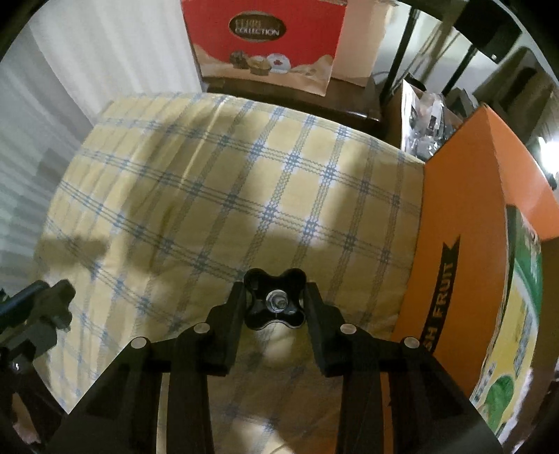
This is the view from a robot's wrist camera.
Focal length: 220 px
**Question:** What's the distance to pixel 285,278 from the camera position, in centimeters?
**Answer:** About 11.7 centimeters.

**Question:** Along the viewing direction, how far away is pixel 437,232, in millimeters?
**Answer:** That's 110 millimeters.

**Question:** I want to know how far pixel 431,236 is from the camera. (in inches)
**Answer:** Close to 4.6 inches.

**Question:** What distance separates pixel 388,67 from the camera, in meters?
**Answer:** Approximately 0.548 meters.

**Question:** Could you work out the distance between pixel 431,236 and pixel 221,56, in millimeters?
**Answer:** They're about 516 millimeters apart.

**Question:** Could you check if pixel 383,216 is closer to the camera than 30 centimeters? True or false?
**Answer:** true

